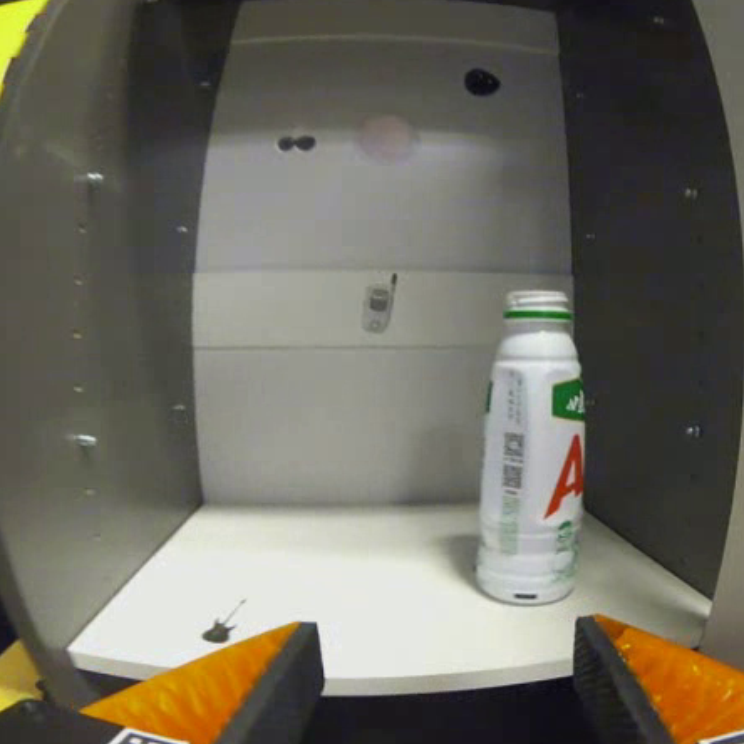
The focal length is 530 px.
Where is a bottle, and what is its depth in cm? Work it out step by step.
Location: (535, 389)
Edges: (484, 445), (583, 450)
Size in the image = √((583 - 484)² + (450 - 445)²) = 99 px
Physical size ≈ 5.5 cm
Distance = focal length × physical size / size in the image = 530 × 5.5 / 99 = 29.4 cm
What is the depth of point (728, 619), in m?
0.210
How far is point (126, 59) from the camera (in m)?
0.242
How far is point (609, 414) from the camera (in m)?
0.428
